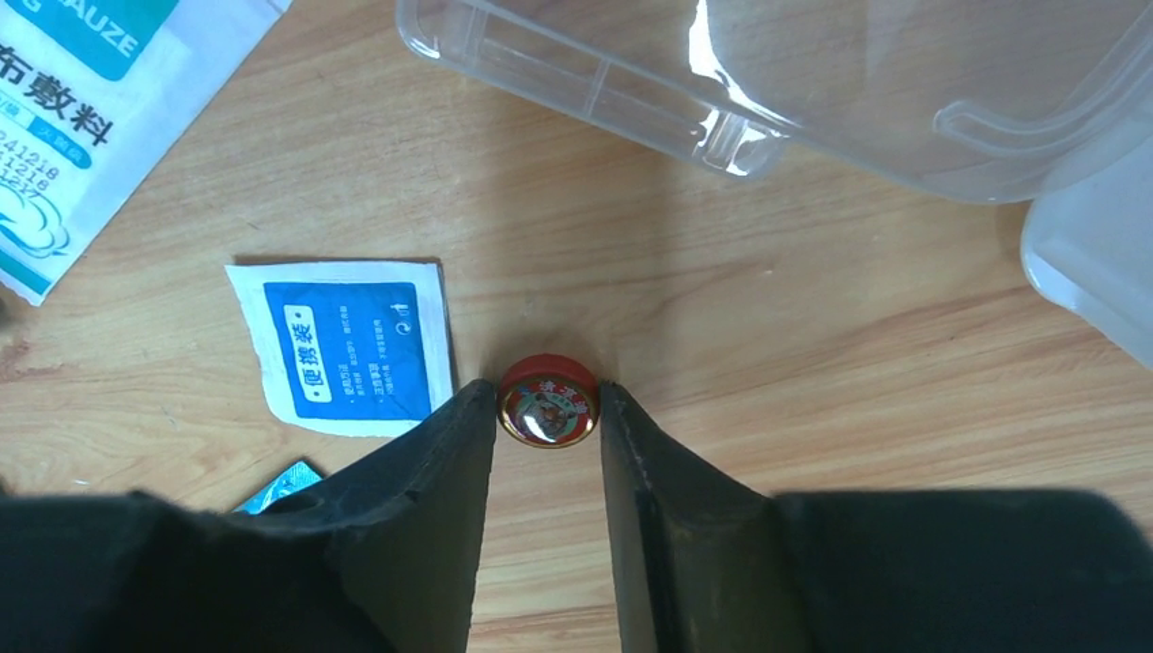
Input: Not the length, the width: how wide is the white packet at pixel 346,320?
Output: Approx. 49 mm.
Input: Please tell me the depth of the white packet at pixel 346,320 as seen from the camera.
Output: Approx. 139 mm.
